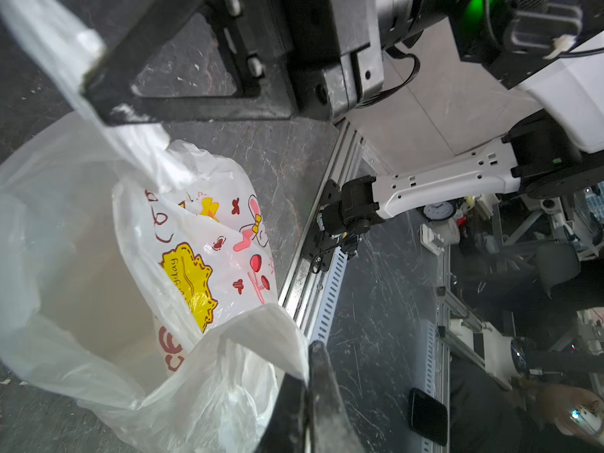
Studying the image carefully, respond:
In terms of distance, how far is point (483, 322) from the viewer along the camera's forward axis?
914mm

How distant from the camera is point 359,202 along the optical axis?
432mm

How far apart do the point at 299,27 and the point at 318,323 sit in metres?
0.461

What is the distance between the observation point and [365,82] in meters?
0.103

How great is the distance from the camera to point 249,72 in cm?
10.8

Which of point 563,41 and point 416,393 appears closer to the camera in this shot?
point 563,41

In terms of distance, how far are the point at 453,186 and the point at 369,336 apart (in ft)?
1.172

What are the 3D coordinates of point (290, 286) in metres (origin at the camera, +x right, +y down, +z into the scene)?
(-0.020, 0.103, 0.472)

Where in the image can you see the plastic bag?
(65, 255)

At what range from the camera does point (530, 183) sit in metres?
0.315

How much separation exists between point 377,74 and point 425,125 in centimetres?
66.7

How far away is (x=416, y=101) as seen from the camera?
0.627 m

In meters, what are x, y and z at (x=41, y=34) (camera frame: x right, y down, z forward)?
(-0.078, -0.054, 0.076)

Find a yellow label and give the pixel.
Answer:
[189,283]

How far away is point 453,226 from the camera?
86.2 centimetres

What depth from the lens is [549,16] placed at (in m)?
0.133

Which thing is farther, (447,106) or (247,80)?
(447,106)

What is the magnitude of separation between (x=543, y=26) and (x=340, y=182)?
49.8 cm

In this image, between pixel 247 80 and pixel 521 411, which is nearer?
pixel 247 80
